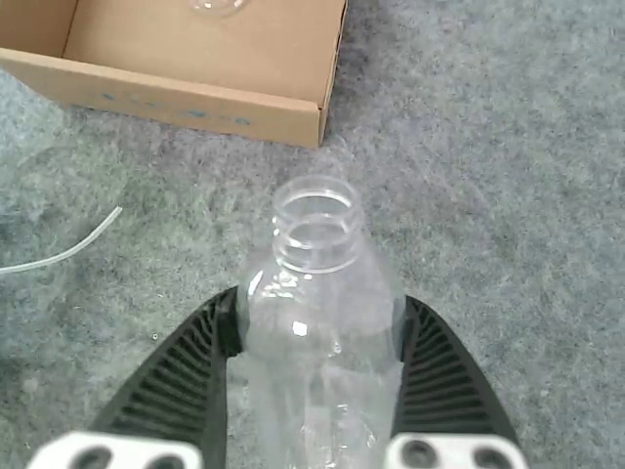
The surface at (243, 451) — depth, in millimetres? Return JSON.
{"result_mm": 230}
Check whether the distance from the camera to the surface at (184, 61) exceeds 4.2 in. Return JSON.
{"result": true}
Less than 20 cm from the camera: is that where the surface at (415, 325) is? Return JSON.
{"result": true}
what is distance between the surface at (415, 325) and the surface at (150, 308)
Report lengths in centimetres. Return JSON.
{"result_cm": 16.9}
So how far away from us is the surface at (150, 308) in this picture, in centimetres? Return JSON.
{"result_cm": 23.9}
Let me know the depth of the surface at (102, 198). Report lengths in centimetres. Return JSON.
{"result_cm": 24.6}
